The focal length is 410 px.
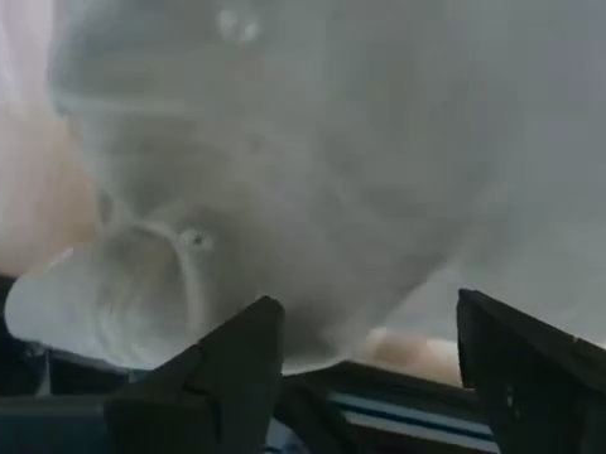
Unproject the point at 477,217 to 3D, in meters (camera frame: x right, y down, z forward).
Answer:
(0.067, -0.004, 0.152)

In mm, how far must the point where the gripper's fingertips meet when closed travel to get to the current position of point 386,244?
51

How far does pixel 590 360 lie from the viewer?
0.064 metres

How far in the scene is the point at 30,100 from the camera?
0.149 m

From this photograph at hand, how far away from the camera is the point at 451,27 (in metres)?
0.120

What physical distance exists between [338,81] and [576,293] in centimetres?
13.6

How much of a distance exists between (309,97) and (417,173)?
0.149ft

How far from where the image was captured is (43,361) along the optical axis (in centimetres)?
19.4

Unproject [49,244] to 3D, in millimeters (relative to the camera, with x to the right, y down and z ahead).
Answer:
(-112, 8, 187)

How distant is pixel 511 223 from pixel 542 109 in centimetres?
4.4

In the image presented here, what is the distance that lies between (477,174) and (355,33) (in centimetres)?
6.5

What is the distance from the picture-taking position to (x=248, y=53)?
124 mm

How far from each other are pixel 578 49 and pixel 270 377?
13.2cm

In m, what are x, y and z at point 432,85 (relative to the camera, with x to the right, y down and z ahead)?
(0.041, -0.045, 0.128)

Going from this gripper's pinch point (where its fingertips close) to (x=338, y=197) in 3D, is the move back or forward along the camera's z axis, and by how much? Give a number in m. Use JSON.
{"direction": "forward", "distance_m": 0.036}

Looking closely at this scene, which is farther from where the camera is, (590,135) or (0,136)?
(0,136)

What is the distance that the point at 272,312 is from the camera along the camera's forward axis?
0.093 meters

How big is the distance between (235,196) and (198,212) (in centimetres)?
1.4

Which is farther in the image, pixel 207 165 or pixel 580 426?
pixel 207 165

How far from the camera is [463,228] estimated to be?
15.4cm

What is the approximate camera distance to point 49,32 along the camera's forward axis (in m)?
0.134

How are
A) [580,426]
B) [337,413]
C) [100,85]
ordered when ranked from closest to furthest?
[580,426]
[100,85]
[337,413]

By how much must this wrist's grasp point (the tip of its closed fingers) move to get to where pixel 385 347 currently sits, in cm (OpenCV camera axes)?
(2.5, 4.1, 9.6)

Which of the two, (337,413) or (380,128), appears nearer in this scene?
(380,128)

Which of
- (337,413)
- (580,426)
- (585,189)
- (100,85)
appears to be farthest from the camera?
(337,413)

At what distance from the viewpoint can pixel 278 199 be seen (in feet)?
0.478

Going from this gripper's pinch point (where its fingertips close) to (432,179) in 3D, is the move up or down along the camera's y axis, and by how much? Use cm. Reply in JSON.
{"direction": "up", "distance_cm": 3.7}
